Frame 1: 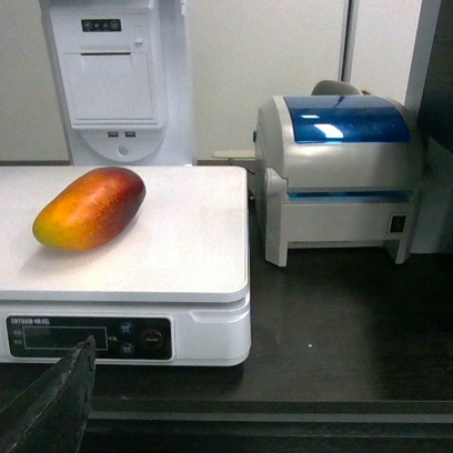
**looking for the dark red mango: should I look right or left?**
Left

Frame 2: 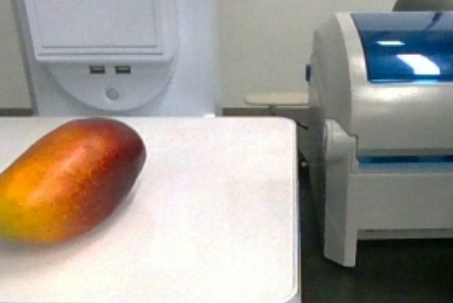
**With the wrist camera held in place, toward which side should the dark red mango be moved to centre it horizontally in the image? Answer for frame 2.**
Right

